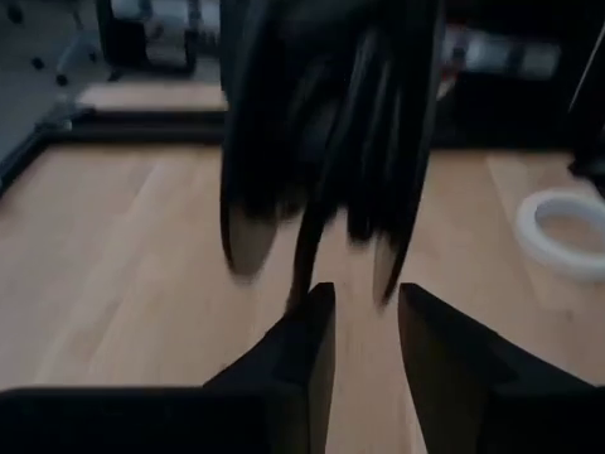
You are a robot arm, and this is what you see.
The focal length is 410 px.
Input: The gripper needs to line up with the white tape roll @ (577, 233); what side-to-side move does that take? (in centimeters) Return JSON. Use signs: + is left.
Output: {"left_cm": -25.9}
